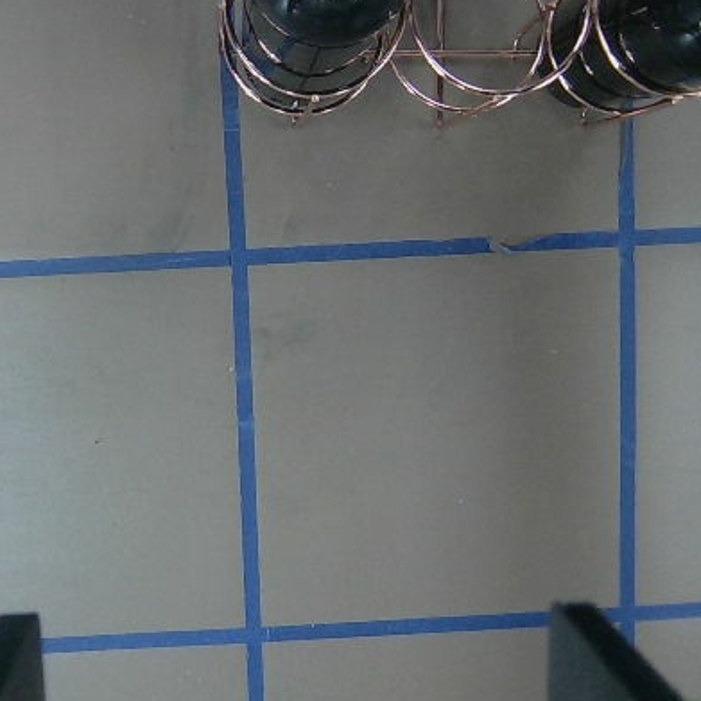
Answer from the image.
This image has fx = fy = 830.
<question>How far apart sideways are the gripper tips and the bottle at column 700, row 13, and in what direction? (in millimetres) Answer in JSON. Use signs: + is left.</question>
<answer>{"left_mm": -180}</answer>
<question>How much should the hand move up or down, in its own frame, to line up with the bottle at column 700, row 13? (in millimetres) Answer in JSON. Count down as positive.</question>
<answer>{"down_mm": -166}</answer>
<question>Give the along-axis distance from the fingertip plane to the bottle at column 700, row 13. (in millimetres) Answer in JSON.</question>
<answer>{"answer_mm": 192}</answer>
